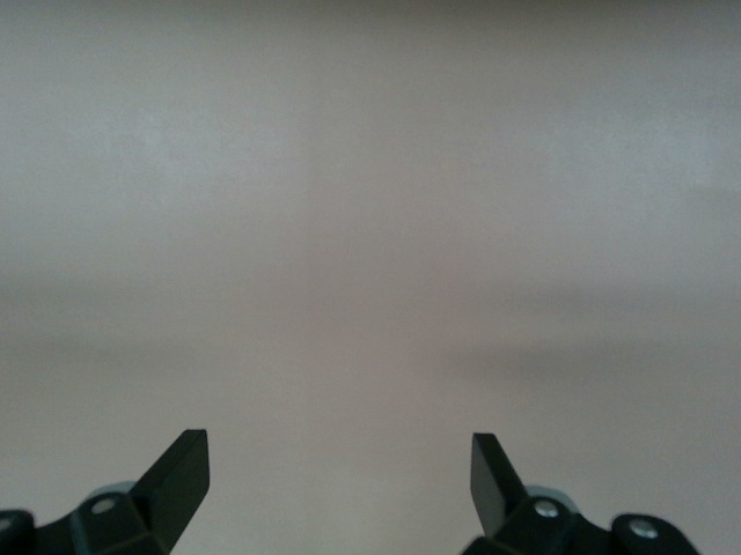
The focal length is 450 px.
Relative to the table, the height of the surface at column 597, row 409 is 0mm.
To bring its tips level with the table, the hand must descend 409mm.
